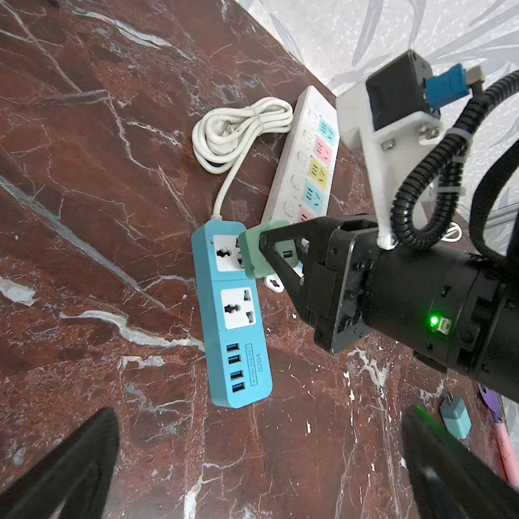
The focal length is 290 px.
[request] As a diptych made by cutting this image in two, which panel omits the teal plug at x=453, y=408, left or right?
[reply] left
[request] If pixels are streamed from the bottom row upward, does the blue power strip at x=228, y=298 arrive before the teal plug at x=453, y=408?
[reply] no
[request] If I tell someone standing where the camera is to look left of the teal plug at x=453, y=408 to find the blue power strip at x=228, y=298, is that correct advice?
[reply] yes
